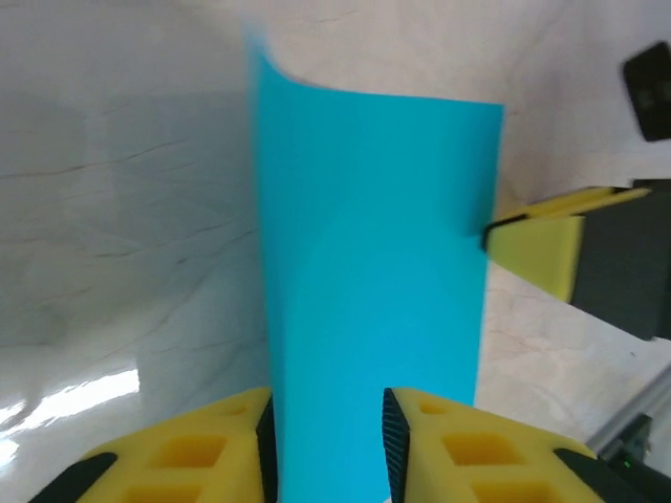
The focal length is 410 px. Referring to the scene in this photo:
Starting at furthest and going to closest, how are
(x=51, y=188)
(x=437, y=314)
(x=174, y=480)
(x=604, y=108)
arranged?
(x=604, y=108) > (x=437, y=314) > (x=51, y=188) > (x=174, y=480)

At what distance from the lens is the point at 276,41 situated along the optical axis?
0.123 meters

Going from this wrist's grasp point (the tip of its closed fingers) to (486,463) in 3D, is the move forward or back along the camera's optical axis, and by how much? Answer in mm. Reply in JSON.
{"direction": "back", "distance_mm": 23}

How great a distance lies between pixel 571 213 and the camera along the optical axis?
0.541 feet

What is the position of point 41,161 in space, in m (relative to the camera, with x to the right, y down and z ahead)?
(-0.068, -0.021, 0.096)

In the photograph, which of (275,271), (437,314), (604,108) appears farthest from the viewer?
(604,108)

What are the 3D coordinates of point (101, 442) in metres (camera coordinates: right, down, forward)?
(-0.065, 0.054, 0.117)

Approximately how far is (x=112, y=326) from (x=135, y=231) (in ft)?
0.089

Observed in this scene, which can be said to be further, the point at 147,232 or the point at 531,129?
the point at 531,129

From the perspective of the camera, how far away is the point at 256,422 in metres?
0.071

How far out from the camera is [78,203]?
0.334ft

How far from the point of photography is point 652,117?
0.192 metres

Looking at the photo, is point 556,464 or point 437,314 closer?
point 556,464

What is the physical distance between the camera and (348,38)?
0.452 feet

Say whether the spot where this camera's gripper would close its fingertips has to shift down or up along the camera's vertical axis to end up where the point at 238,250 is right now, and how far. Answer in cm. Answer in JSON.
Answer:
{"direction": "up", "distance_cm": 3.6}

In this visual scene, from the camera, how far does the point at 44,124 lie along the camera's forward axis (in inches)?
3.72

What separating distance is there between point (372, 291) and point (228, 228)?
0.226ft

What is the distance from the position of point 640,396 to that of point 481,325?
36.1 cm

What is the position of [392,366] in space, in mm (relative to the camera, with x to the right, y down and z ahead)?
(28, 51, 186)

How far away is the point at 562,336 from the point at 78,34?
319mm

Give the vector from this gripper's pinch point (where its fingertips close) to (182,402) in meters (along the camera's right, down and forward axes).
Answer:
(-0.047, 0.012, 0.037)

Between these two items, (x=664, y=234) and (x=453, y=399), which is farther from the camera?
(x=453, y=399)

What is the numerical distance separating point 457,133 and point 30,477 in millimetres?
191

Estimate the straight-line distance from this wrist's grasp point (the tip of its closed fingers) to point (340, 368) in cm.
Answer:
7.2

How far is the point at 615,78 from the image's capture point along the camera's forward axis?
26.1cm

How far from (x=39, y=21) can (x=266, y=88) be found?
5.7cm

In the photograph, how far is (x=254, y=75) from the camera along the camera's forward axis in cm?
12.1
